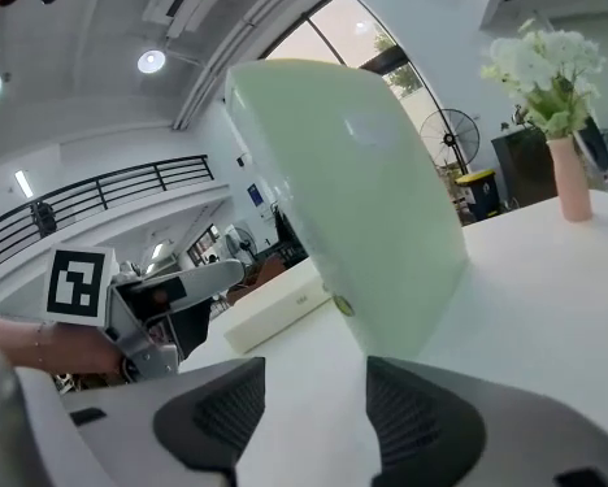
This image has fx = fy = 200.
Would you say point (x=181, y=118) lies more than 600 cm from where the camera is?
no
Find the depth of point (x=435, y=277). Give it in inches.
About 7.7 in.
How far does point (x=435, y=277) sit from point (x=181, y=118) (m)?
Just about 5.917 m.
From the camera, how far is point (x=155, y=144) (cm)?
It's 375.0 cm away.
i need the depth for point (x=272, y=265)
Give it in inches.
The camera is 26.9 in from point (x=272, y=265).
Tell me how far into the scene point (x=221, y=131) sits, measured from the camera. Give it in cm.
The depth is 411.7 cm.
